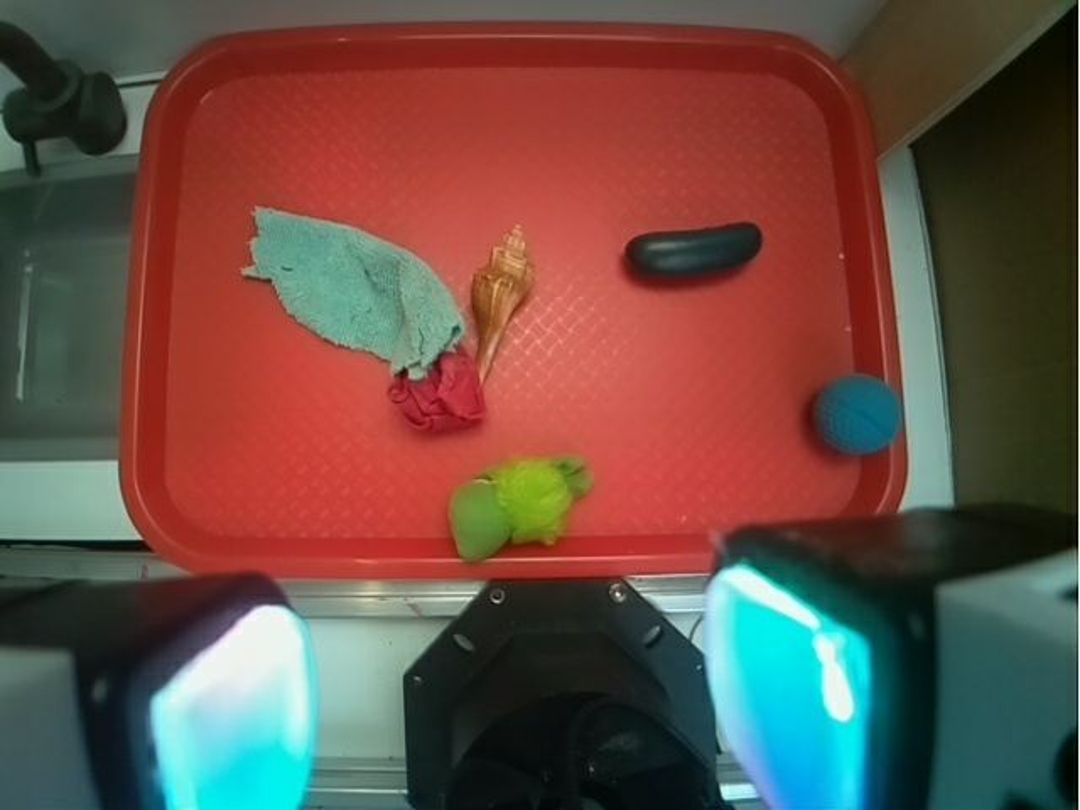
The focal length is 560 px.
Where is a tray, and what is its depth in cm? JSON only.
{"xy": [507, 68], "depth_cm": 30.9}
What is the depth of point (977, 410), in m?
0.282
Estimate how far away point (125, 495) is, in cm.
27.3
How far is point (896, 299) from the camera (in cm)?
30.3
